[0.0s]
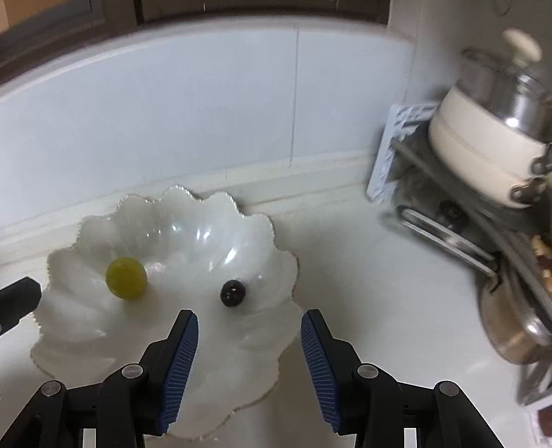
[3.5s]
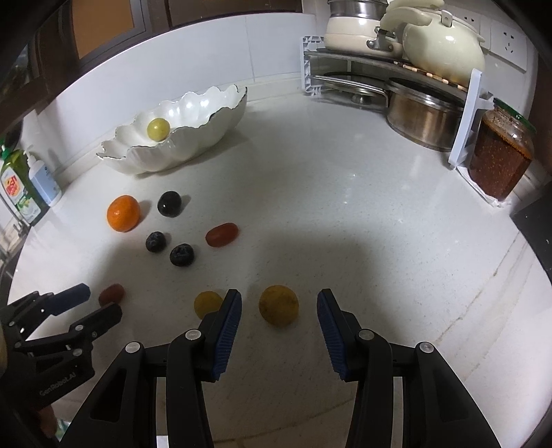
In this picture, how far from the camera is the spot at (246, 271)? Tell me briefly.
Around 166 mm.

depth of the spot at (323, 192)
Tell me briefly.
217 mm, roughly.

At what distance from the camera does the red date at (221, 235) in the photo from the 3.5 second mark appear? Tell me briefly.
Somewhere near 177 mm.

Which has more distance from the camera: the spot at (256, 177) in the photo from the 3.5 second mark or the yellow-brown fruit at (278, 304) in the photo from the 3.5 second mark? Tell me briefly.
My answer is the spot at (256, 177) in the photo from the 3.5 second mark.

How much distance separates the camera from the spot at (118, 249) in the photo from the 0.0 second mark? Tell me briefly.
Around 315 mm.

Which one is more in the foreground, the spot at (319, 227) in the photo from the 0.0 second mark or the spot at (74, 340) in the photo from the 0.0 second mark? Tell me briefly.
The closer one is the spot at (74, 340) in the photo from the 0.0 second mark.

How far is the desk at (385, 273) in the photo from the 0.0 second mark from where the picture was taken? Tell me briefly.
About 348 mm.

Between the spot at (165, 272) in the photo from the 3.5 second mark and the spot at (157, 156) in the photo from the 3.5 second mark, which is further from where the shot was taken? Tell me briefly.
The spot at (157, 156) in the photo from the 3.5 second mark is the farther one.

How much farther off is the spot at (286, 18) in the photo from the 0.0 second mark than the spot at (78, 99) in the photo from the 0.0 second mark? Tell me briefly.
It's 60 mm deeper.

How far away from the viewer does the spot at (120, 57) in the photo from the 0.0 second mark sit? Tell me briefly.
Close to 228 mm.

